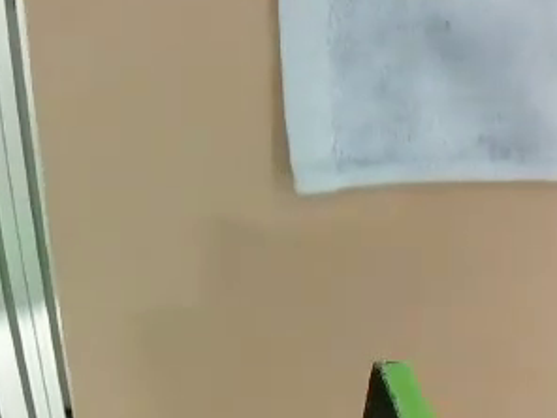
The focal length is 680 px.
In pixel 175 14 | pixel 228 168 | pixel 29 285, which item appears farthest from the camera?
pixel 29 285

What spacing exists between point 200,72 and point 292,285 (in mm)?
98

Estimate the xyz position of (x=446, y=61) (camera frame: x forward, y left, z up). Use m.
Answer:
(0.255, -0.066, 0.056)

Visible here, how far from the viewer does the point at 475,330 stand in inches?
12.02

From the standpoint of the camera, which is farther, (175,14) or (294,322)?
(294,322)

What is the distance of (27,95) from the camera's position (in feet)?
1.26

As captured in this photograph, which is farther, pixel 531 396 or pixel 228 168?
pixel 531 396

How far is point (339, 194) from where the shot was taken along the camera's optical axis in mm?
274

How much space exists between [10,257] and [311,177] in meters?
0.25

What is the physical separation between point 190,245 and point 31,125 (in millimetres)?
174

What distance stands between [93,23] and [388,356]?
0.19 metres

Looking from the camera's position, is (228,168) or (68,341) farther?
(68,341)

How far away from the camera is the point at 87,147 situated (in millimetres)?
259

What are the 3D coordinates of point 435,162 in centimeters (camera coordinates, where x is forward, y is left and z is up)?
(27.1, -6.4, 1.8)

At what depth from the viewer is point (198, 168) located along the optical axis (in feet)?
0.87

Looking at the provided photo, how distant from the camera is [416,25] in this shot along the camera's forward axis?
0.816ft

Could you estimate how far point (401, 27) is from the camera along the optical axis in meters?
0.25

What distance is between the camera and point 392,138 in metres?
0.27

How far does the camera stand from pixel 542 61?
25.6 centimetres

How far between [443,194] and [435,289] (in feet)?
0.14

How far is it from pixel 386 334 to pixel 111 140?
0.15 m

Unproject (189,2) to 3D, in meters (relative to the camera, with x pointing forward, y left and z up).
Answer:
(0.240, 0.031, 0.075)

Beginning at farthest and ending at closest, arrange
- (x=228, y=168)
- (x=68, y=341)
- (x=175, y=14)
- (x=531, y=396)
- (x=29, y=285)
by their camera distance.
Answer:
1. (x=29, y=285)
2. (x=531, y=396)
3. (x=68, y=341)
4. (x=228, y=168)
5. (x=175, y=14)
